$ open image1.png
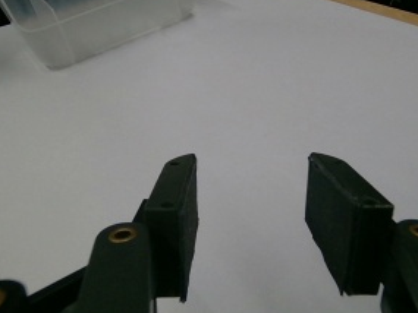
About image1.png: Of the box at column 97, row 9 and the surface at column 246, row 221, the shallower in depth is the surface at column 246, row 221.
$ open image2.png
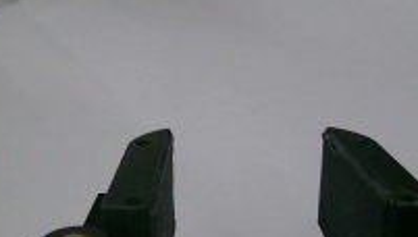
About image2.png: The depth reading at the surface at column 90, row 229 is 7.2 cm.
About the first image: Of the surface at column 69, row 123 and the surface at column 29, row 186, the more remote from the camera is the surface at column 69, row 123.
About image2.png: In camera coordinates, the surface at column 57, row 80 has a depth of 30.8 cm.
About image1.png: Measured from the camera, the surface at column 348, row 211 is 7.4 cm away.
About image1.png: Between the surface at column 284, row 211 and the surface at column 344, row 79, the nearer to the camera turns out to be the surface at column 284, row 211.
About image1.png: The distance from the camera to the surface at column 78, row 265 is 19.9 cm.
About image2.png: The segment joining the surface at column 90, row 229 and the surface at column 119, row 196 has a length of 0.7 cm.
